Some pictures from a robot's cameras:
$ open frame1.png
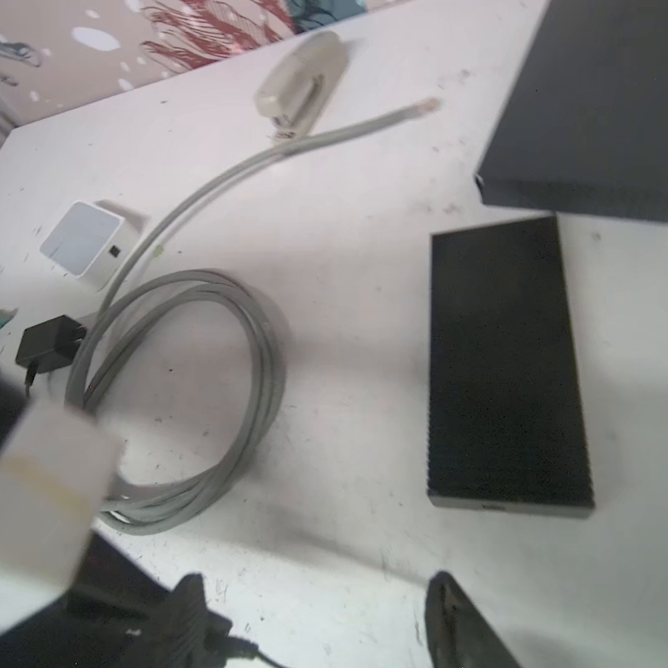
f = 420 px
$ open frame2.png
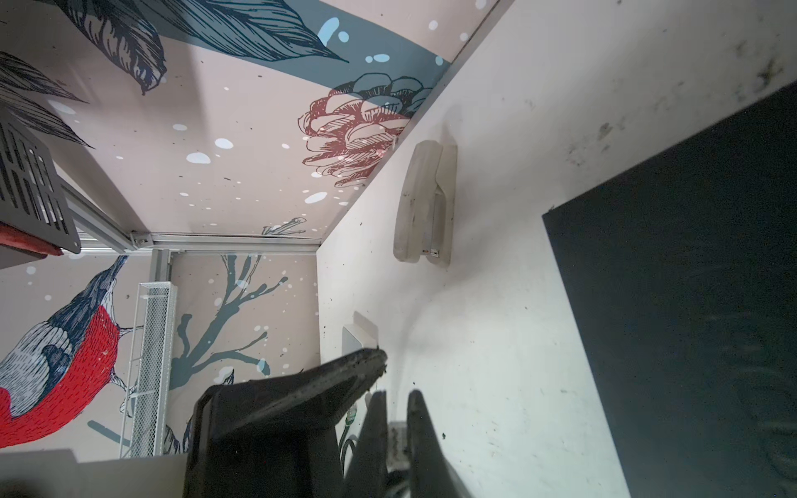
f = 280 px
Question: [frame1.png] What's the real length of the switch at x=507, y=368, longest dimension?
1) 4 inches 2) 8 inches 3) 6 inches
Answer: 3

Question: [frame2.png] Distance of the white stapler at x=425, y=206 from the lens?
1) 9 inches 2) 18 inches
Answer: 1

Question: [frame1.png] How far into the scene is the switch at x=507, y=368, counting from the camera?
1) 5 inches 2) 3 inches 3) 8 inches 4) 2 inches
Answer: 3

